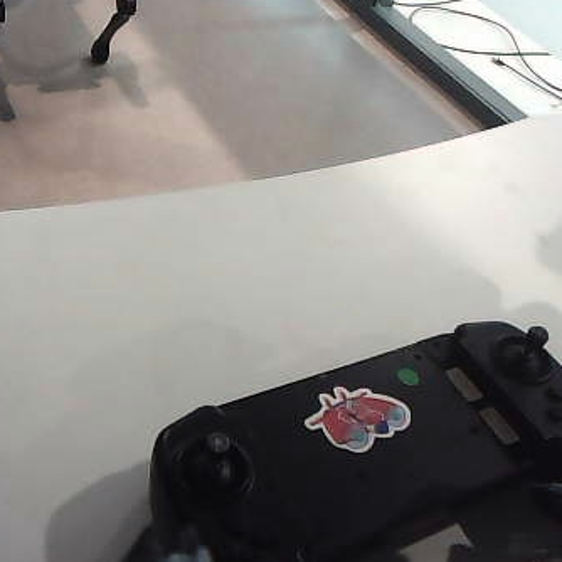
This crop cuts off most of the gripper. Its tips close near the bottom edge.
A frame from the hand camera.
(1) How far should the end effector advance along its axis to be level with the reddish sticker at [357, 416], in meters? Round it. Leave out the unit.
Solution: 0.21
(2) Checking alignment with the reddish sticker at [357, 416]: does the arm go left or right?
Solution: right
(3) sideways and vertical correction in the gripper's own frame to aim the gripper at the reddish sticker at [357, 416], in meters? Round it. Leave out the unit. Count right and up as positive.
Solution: 0.06, -0.16
